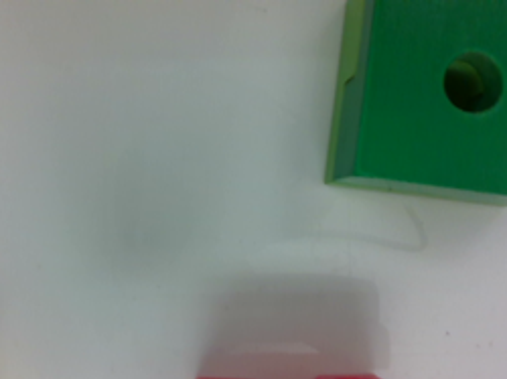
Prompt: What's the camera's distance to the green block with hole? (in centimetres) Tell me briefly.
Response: Around 16.6 centimetres.

